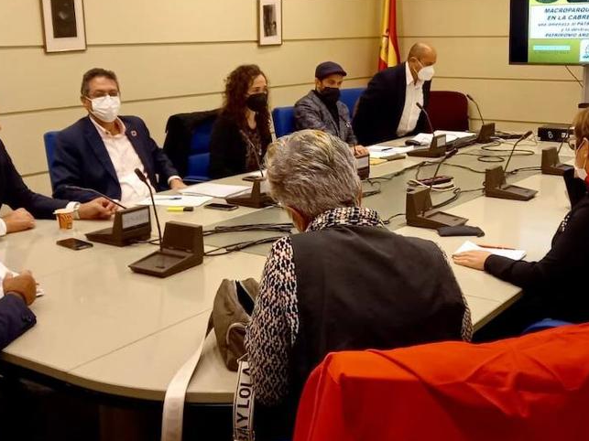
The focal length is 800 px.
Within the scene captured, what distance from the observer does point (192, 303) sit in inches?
83.1

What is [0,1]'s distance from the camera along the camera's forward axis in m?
4.14

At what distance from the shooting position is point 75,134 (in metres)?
3.57

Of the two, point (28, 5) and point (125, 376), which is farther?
point (28, 5)

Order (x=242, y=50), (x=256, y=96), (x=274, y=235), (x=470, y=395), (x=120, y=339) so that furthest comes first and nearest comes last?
(x=242, y=50) > (x=256, y=96) > (x=274, y=235) > (x=120, y=339) > (x=470, y=395)

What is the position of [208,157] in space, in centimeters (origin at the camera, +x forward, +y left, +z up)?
(442, 47, 34)

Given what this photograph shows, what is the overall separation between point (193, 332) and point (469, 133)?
3.79 meters

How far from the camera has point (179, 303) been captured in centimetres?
211

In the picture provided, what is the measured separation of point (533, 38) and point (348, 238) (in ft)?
15.8

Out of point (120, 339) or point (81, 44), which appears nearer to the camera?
point (120, 339)

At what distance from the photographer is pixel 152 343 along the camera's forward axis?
6.05ft

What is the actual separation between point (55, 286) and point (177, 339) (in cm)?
56

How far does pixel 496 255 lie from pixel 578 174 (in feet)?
2.07

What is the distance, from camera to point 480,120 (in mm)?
6646

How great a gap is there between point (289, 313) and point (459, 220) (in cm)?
149

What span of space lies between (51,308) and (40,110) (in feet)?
8.50

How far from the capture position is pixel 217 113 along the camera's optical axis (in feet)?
14.5

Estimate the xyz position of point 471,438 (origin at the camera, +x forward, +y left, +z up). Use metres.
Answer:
(1.05, -0.23, -0.29)

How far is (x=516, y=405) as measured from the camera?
1039mm

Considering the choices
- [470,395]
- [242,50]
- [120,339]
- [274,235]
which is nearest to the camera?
[470,395]

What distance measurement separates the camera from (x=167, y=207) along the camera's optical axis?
3245mm

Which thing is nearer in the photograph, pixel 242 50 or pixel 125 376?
pixel 125 376

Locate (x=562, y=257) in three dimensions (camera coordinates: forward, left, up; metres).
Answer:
(2.15, -0.73, -0.10)
